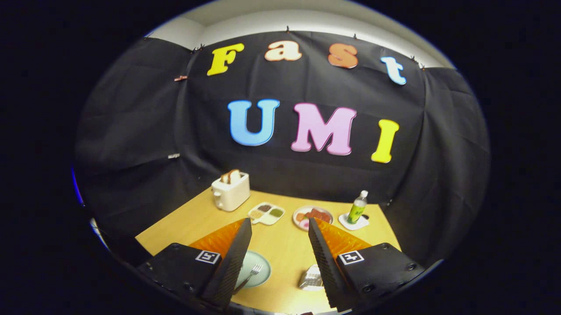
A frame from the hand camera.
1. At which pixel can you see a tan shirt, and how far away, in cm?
The camera can't see the tan shirt from here.
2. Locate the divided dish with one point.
(266, 214)
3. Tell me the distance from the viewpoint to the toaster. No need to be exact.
66 cm
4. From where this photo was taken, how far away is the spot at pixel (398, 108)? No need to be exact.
68 cm
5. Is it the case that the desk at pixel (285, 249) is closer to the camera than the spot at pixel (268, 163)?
yes
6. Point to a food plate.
(304, 217)
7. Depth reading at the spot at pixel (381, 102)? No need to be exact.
70 cm
